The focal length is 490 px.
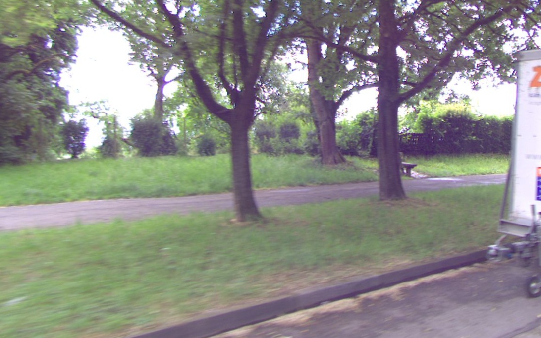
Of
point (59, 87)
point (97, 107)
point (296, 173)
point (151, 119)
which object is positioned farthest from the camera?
point (97, 107)

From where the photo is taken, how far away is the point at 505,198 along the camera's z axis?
18.1 ft

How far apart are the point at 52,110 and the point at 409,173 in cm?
1868

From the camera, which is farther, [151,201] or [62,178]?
[62,178]

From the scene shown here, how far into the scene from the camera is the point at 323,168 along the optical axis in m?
16.7

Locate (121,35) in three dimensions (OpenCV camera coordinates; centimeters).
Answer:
(-260, -228, 897)

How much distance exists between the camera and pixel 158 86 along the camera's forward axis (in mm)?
23482

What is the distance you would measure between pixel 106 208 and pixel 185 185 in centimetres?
348

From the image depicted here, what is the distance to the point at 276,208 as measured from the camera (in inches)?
348

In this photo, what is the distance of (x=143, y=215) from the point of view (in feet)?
29.3

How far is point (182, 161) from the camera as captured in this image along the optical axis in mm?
18041

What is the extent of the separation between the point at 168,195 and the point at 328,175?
534 cm

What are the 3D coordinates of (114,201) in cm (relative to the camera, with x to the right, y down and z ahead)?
(-338, 66, 1143)

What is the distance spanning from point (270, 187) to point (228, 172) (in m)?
1.95

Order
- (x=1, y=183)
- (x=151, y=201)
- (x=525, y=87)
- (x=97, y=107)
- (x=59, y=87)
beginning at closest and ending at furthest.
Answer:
(x=525, y=87) < (x=151, y=201) < (x=1, y=183) < (x=59, y=87) < (x=97, y=107)

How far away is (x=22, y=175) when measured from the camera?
14698 mm

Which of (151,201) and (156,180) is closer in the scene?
(151,201)

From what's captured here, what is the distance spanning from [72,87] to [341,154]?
64.1 feet

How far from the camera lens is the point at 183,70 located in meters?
6.39

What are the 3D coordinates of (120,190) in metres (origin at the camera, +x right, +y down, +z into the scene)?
(-3.60, 0.48, 12.63)

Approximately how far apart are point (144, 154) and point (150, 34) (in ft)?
39.1

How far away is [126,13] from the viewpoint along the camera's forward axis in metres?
9.32
